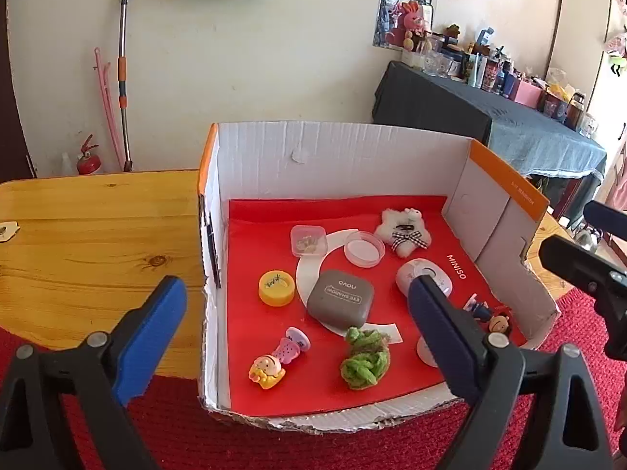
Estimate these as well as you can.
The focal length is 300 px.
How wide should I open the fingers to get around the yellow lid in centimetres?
About 2.9 cm
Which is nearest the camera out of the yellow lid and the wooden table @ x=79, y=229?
The yellow lid
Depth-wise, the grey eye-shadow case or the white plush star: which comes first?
The grey eye-shadow case
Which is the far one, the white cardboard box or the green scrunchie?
The white cardboard box
